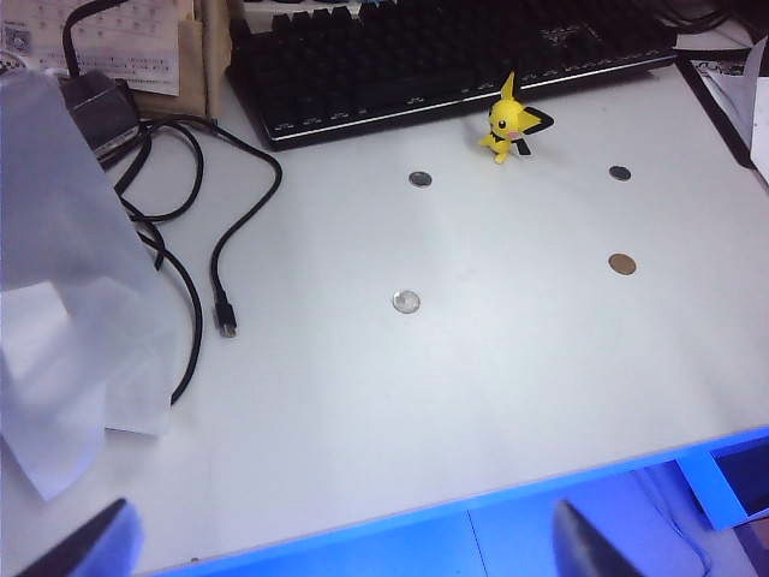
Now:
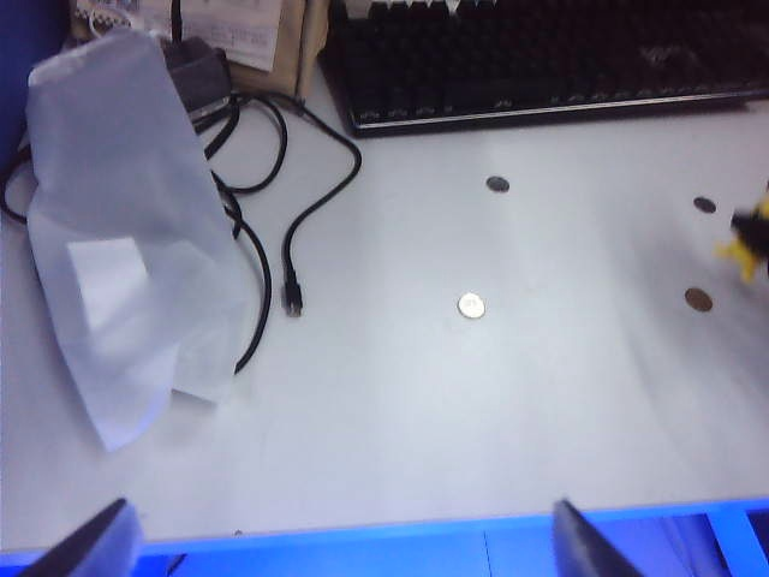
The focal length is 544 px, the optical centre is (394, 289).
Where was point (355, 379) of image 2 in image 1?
[297, 390]
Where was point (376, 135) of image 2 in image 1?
[294, 145]
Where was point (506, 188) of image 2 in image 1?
[428, 182]
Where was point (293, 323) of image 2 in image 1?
[229, 344]
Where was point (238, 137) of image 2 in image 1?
[153, 165]
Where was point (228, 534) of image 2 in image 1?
[185, 562]
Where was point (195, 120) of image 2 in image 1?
[105, 154]
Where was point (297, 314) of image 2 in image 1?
[231, 334]
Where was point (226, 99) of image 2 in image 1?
[135, 128]
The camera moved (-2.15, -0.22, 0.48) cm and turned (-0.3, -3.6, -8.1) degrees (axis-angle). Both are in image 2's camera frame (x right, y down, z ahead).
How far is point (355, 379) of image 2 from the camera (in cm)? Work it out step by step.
In image 1: (297, 390)
Lens distortion: small
With the camera's turn undone = (297, 390) rotated by (0.3, 3.6, 8.1) degrees = (319, 374)
Shift in x = 319 − 355 = -36 px
Pixels from centre = 319 − 394 = -75 px
Depth = (focal length × move right − pixels from centre × move ahead) / shift = (544 × (-2.15) − (-75) × 0.48) / (-36) = (-1169.6 − (-36)) / (-36) = -1133.6 / (-36) = 31.5 cm
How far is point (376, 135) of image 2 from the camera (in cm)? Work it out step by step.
In image 1: (294, 145)
Lens distortion: small
With the camera's turn undone = (294, 145) rotated by (0.3, 3.6, 8.1) degrees = (350, 133)
Shift in x = 350 − 376 = -26 px
Pixels from centre = 350 − 394 = -44 px
Depth = (focal length × move right − pixels from centre × move ahead) / shift = (544 × (-2.15) − (-44) × 0.48) / (-26) = (-1169.6 − (-21.12)) / (-26) = -1148.48 / (-26) = 44.2 cm
